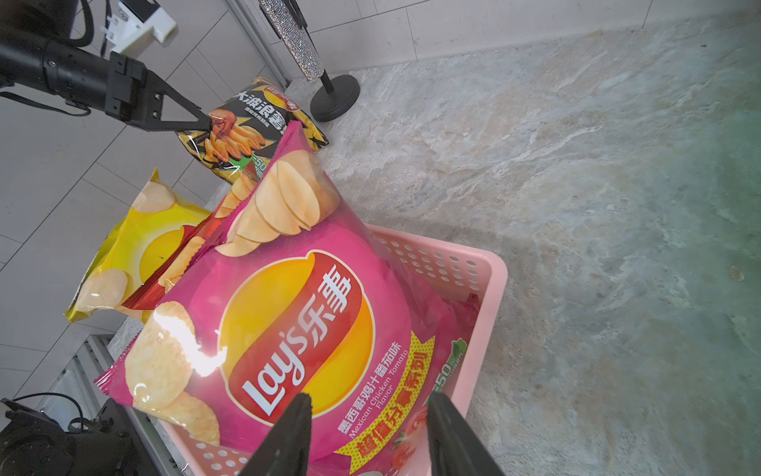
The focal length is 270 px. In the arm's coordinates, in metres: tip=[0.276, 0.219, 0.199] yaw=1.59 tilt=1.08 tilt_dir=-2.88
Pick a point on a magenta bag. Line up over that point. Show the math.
Magenta bag: pixel (288, 313)
Going straight down, the gripper lands at: (457, 421)
Error right in the picture ~ -0.064 m
Error up in the picture ~ 0.046 m
Picture right, in the arm's axes = (cos(yaw), sin(yaw)) = (cos(1.59), sin(1.59)) = (-0.019, 1.000)
Picture up, in the arm's axes = (-sin(yaw), cos(yaw)) = (-1.000, -0.019)
Move = error right * picture right + error up * picture up = -0.064 * (-0.019, 1.000) + 0.046 * (-1.000, -0.019) = (-0.045, -0.065) m
New position = tip + move = (0.276, 0.219) + (-0.045, -0.065) = (0.231, 0.154) m
Length of the move = sqrt((-0.045)**2 + (-0.065)**2) = 0.079 m
Already lined up (within 0.02 m)? 0.079 >= 0.02, so no
